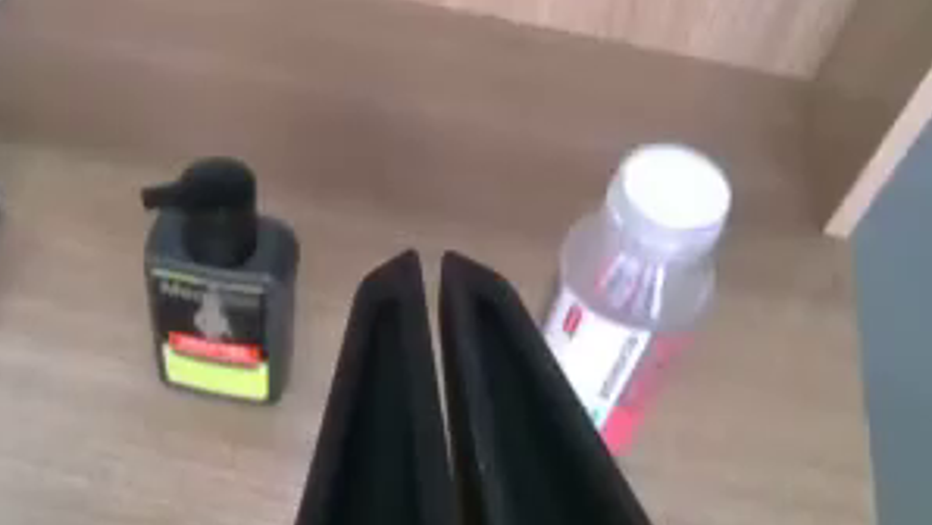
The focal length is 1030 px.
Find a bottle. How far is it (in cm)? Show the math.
Location: (633, 298)
Opposite edges: (563, 249), (693, 324)
Span in pixels = √((693 - 563)² + (324 - 249)²) = 150 px
True span ≈ 5.5 cm
Distance = focal length × true span / span in pixels = 1030 × 5.5 / 150 = 37.8 cm
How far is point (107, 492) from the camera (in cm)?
48.1
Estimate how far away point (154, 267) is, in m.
0.441
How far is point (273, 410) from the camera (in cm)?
51.8
